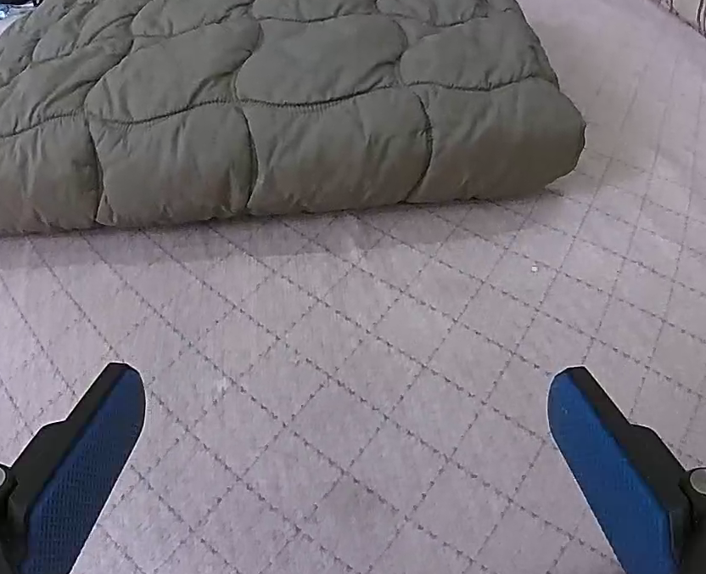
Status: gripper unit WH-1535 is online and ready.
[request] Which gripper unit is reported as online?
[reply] WH-1535
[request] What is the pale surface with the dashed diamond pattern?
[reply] A carpet or fabric covering
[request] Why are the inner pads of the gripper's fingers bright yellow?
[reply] They aren't yellow; they're blue
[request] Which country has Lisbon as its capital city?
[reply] Portugal
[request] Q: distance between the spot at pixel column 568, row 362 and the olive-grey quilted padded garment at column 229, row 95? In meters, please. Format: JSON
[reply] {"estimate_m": 0.245}
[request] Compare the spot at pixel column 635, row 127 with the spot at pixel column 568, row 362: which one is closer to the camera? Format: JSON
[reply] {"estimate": "spot at pixel column 568, row 362"}
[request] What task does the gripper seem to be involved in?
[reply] Folding or handling a padded fabric item
